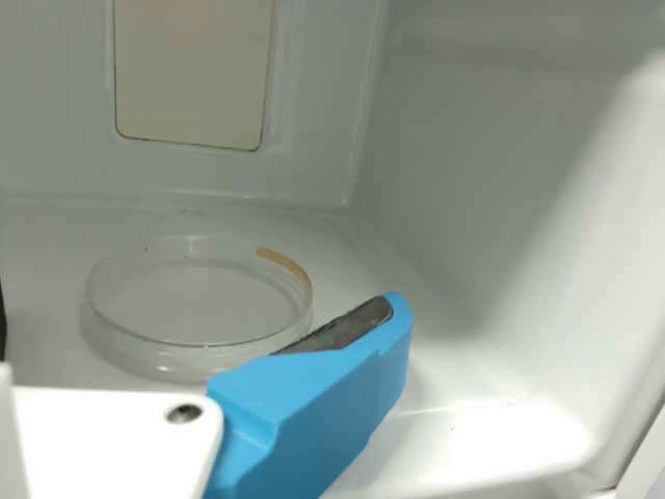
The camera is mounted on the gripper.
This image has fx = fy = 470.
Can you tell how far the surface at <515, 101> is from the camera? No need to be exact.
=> 0.22 m
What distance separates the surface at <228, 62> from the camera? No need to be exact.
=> 0.33 m
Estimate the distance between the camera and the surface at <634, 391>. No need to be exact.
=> 0.17 m
